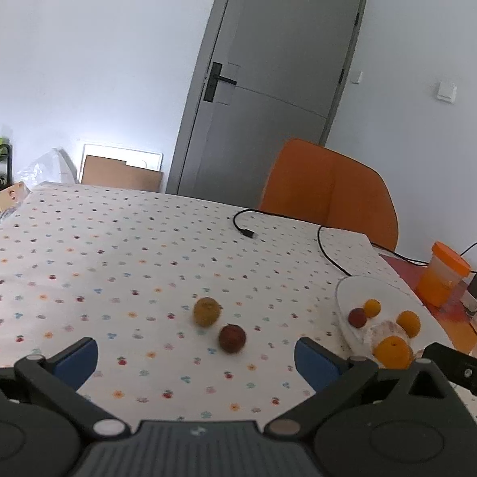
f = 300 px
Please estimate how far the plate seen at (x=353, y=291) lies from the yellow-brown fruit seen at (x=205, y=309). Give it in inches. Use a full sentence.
The 3D distance between the plate seen at (x=353, y=291) and the yellow-brown fruit seen at (x=205, y=309) comes to 8.5 inches.
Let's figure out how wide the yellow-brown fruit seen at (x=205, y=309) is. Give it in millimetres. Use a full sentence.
Width-wise, the yellow-brown fruit seen at (x=205, y=309) comes in at 25 millimetres.
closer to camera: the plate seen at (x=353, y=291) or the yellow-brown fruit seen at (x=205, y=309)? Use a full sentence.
Weighing the plate seen at (x=353, y=291) against the yellow-brown fruit seen at (x=205, y=309) for camera distance, the nearer is the yellow-brown fruit.
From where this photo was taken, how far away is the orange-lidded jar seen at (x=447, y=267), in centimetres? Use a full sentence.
In camera coordinates, the orange-lidded jar seen at (x=447, y=267) has a depth of 43.4 centimetres.
